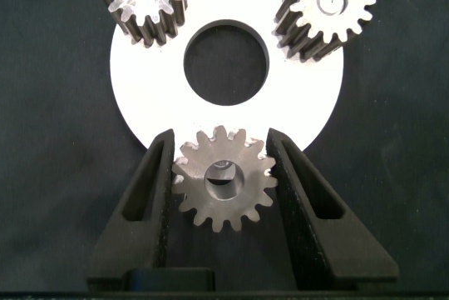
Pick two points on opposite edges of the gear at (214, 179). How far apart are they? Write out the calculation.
Actual span ≈ 3.5 cm
Opposite edges: (175, 182), (268, 175)
Span in the image = √((268 − 175)² + (182 − 175)²) = 93 px
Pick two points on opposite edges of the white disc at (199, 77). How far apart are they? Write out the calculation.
Actual span ≈ 13.5 cm
Opposite edges: (112, 83), (342, 68)
Span in the image = √((342 − 112)² + (83 − 68)²) = 230 px
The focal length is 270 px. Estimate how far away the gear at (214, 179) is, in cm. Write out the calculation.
Distance = focal length × actual span ÷ span in the image = 270 × 3.5 ÷ 93 = 10.2 cm
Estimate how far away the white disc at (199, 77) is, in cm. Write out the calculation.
Distance = focal length × actual span ÷ span in the image = 270 × 13.5 ÷ 230 = 15.8 cm
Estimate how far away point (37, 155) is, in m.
0.169
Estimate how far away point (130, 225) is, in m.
0.074
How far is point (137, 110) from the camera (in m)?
0.160
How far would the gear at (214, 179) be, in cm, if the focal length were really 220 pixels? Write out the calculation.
Distance = focal length × actual span ÷ span in the image = 220 × 3.5 ÷ 93 = 8.3 cm
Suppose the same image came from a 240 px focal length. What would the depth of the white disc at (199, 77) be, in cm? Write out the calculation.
Distance = focal length × actual span ÷ span in the image = 240 × 13.5 ÷ 230 = 14.1 cm
